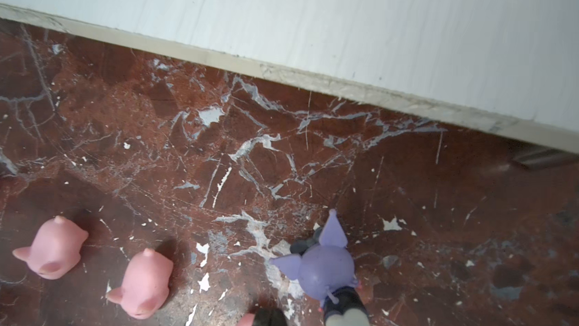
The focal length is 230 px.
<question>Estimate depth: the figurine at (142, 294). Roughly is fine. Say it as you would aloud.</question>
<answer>sixteen centimetres</answer>
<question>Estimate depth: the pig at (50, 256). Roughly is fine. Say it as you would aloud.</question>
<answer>eighteen centimetres</answer>
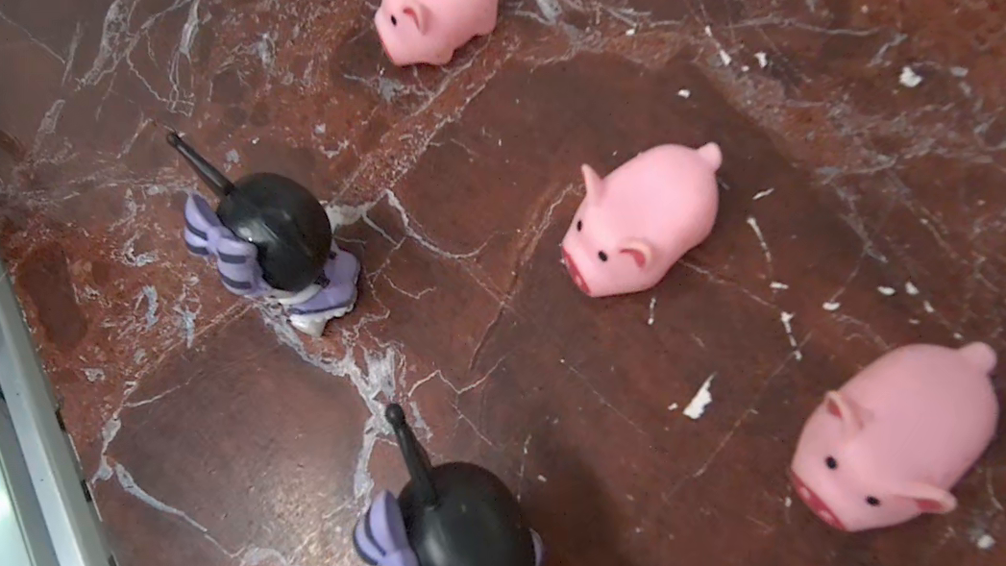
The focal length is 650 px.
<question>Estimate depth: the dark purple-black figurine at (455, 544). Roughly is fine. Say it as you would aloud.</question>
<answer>fourteen centimetres</answer>
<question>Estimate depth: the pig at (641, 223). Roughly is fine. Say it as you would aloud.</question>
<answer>eighteen centimetres</answer>
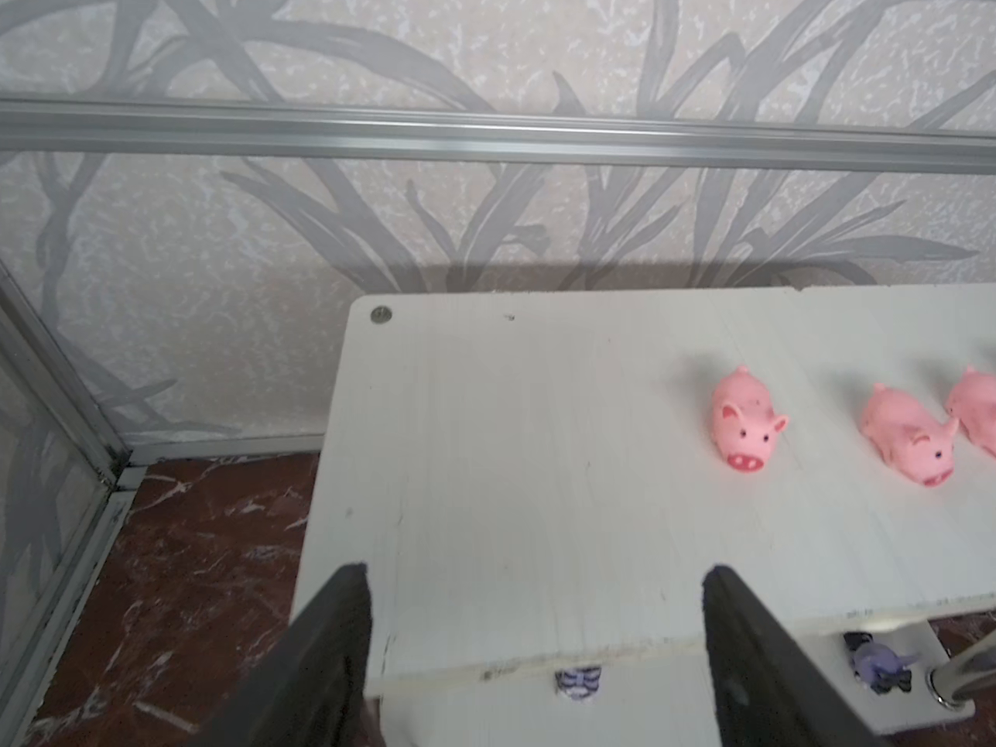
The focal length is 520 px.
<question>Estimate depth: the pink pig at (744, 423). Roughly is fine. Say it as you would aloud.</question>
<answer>twenty-five centimetres</answer>
